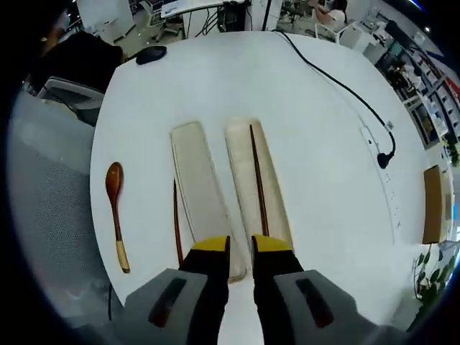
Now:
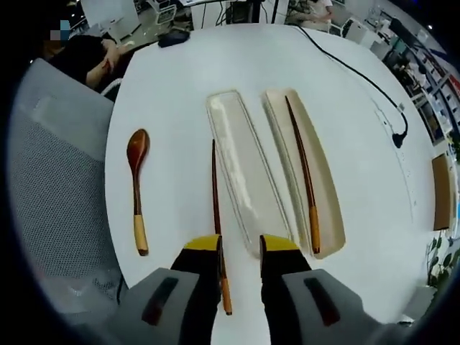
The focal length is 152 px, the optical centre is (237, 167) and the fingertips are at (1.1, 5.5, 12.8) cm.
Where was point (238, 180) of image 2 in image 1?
[196, 218]
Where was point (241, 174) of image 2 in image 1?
[198, 213]
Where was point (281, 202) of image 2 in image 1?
[233, 234]
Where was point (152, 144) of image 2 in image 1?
[126, 177]
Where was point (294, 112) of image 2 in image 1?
[255, 145]
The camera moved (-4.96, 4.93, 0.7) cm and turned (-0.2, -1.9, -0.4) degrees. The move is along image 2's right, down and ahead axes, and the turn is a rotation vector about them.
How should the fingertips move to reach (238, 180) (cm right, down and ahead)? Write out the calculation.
Same point in image 1: (196, 218)
Lens distortion: too large to triangulate
Depth by eye ≈ 18.1 cm
Right of the camera = (x - centre x) * depth / focal length = (238 - 237) * 18.1 / 152 = 0.1 cm
Down from the camera = (y - centre y) * depth / focal length = (180 - 167) * 18.1 / 152 = 1.5 cm
From the fingertips = (right, down, depth) - fingertips = (0.1, 1.5, 18.1) - (1.1, 5.5, 12.8) = (-1.0, -4.0, 5.3) cm
Is that point where the fingertips would close? no
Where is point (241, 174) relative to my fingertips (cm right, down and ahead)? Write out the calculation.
Same point in image 1: (198, 213)
Lens distortion: small
Corrected for the turn = (198, 213) rotated by (0.2, 1.9, 0.4) degrees = (203, 212)
Parallax in x = 203 - 241 = -38 px
Pixels from centre = 203 - 237 = -34 px
Depth = (focal length * move right - pixels from centre * move ahead) / parallax = (152 * (-4.96) - (-34) * 0.7) / (-38) = (-753.92 - (-23.8)) / (-38) = -730.12 / (-38) = 19.2 cm
Right of the camera = (x - centre x) * depth / focal length = (241 - 237) * 19.2 / 152 = 0.5 cm
Down from the camera = (y - centre y) * depth / focal length = (174 - 167) * 19.2 / 152 = 0.9 cm
From the fingertips = (right, down, depth) - fingertips = (0.5, 0.9, 19.2) - (1.1, 5.5, 12.8) = (-0.6, -4.6, 6.4) cm
Is that point where the fingertips would close? no
